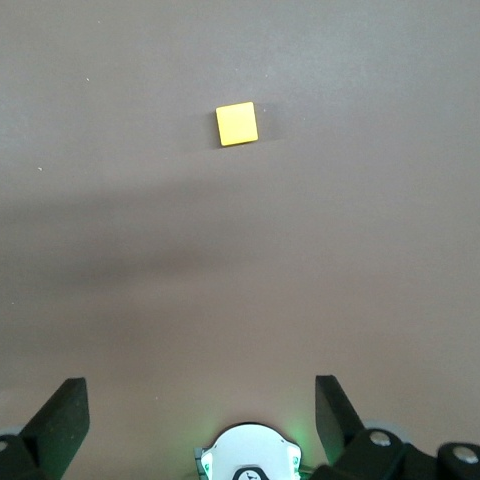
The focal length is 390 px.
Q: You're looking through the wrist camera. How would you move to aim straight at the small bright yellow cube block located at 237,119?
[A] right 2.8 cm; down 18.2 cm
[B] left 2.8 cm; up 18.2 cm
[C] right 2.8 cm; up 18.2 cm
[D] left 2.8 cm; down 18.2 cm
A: C
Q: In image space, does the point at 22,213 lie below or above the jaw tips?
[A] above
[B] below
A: A
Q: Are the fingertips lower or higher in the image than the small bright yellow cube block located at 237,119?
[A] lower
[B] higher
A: A
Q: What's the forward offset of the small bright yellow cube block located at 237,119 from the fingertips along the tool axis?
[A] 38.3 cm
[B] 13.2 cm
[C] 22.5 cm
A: A
